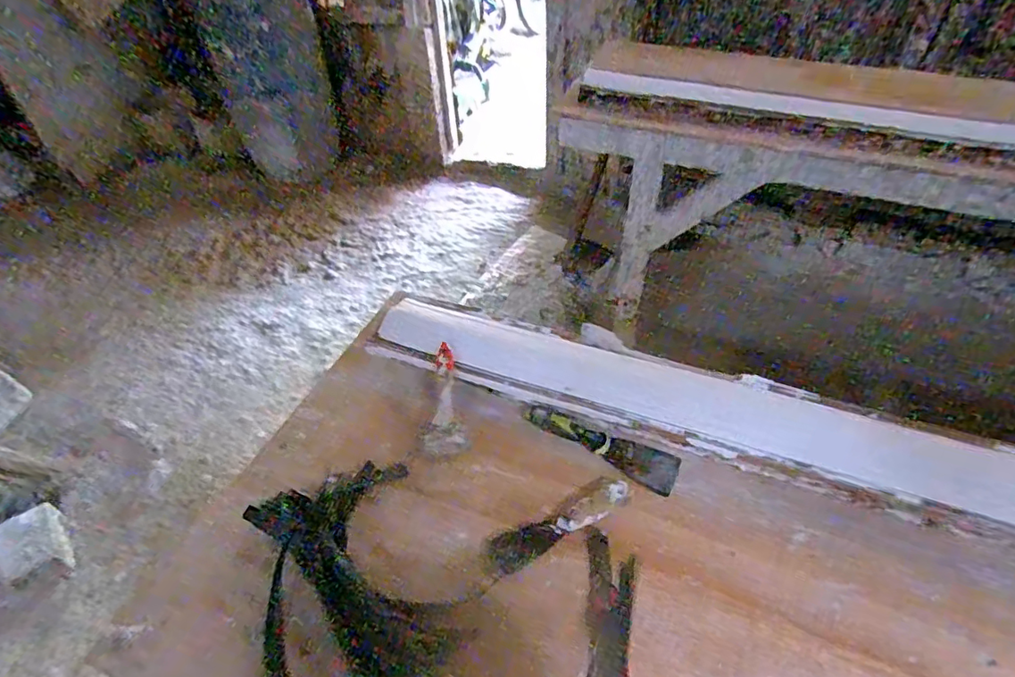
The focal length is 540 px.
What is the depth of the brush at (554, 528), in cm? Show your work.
Edges: (487, 563), (628, 484)
True size across the view ≈ 18.2 cm
Apparent size = sqrt((628 - 487)^2 + (563 - 484)^2) = 162 px
Distance = focal length * true size / apparent size = 540 * 18.2 / 162 = 60.7 cm
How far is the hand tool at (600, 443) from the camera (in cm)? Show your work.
Edges: (526, 406), (676, 481)
True size across the view ≈ 20.6 cm
Apparent size = sqrt((676 - 526)^2 + (481 - 406)^2) = 168 px
Distance = focal length * true size / apparent size = 540 * 20.6 / 168 = 66.2 cm
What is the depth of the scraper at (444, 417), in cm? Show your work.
Edges: (444, 341), (444, 456)
True size across the view ≈ 14.9 cm
Apparent size = 456 - 341 = 115 px
Distance = focal length * true size / apparent size = 540 * 14.9 / 115 = 70.0 cm
